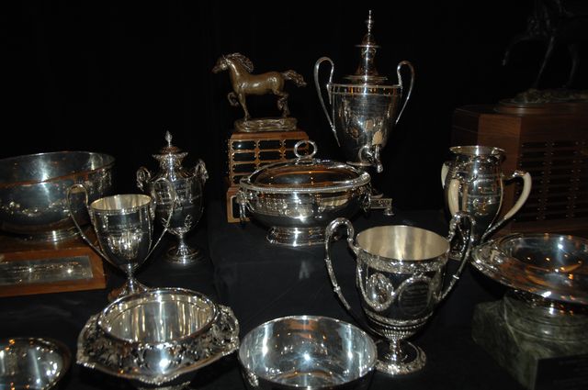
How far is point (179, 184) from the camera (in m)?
1.518
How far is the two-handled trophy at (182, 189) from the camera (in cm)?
159.0
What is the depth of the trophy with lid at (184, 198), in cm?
159.0
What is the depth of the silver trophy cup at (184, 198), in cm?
159.0
